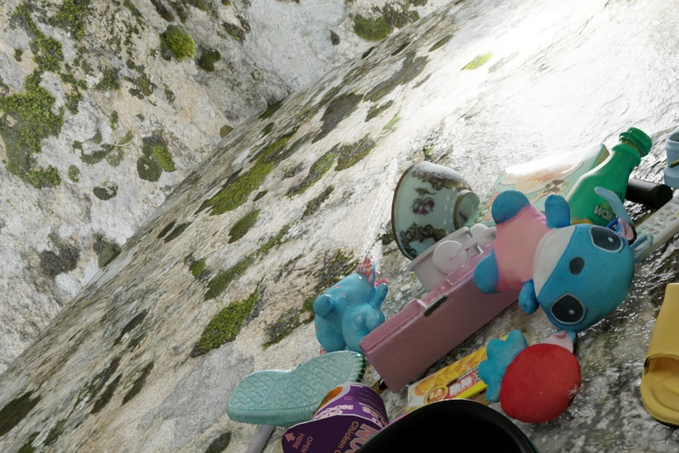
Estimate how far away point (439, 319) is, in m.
0.965
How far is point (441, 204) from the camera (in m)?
1.144
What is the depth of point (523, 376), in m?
0.790
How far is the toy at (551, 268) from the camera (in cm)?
89.2
